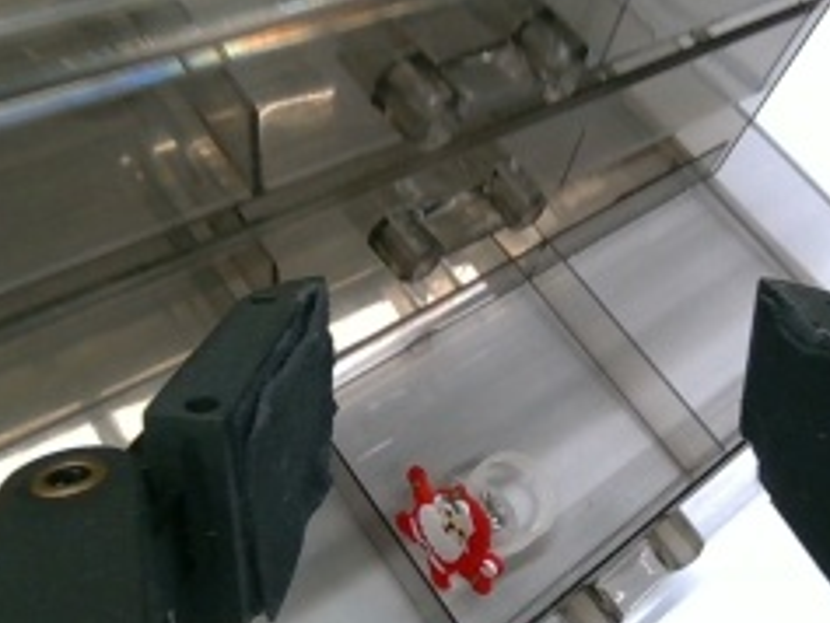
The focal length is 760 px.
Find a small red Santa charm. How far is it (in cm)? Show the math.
Location: (446, 523)
Opposite edges: (410, 470), (490, 593)
Span in the image = √((490 − 410)² + (593 − 470)²) = 147 px
Actual span ≈ 2.9 cm
Depth = focal length × actual span / span in the image = 760 × 2.9 / 147 = 15.0 cm
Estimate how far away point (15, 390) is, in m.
0.111
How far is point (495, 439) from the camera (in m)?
0.179
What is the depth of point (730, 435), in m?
0.192
